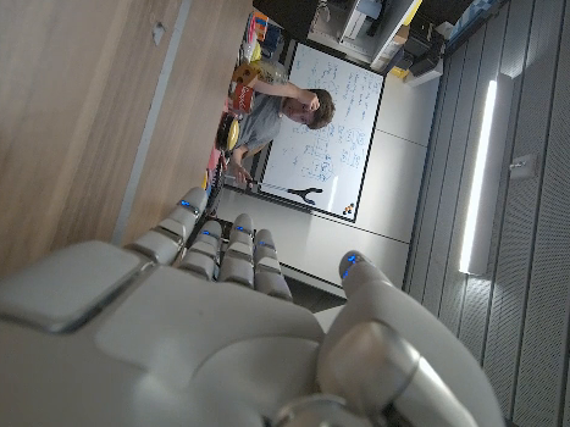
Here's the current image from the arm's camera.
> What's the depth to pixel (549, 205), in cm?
Roughly 134.5 centimeters.
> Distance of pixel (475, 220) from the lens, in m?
Maybe 1.633 meters.
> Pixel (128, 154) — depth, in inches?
About 8.8 inches from the camera.
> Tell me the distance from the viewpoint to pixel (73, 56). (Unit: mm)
Approximately 148 millimeters.
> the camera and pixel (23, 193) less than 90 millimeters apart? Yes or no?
No
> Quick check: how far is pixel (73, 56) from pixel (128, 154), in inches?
They're about 3.3 inches apart.
